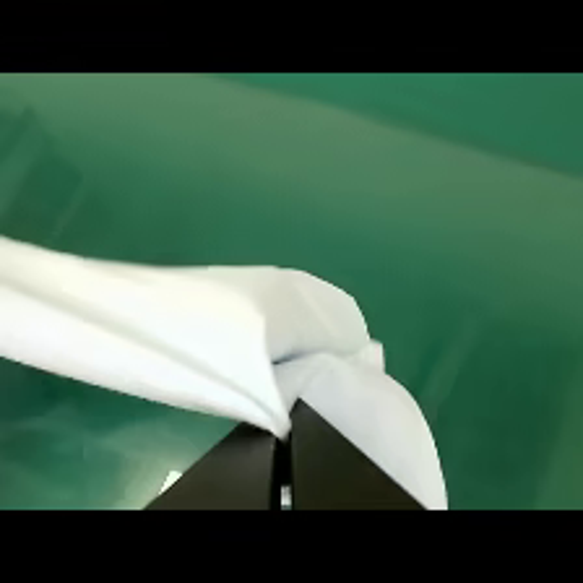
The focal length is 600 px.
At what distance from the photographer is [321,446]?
5.20 inches

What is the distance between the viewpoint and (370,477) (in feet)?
0.379
